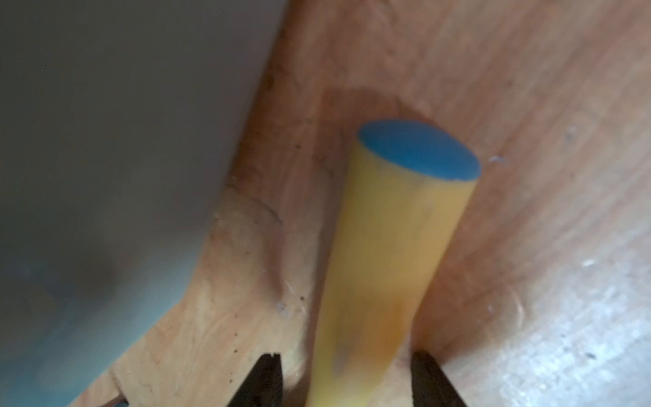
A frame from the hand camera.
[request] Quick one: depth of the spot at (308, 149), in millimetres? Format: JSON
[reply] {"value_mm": 89}
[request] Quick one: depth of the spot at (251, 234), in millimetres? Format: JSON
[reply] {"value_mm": 111}
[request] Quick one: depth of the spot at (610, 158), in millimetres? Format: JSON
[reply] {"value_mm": 56}
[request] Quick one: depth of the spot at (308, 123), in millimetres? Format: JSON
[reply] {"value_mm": 86}
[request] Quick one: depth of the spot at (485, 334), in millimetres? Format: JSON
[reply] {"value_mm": 81}
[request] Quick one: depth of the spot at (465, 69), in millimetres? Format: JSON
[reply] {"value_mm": 64}
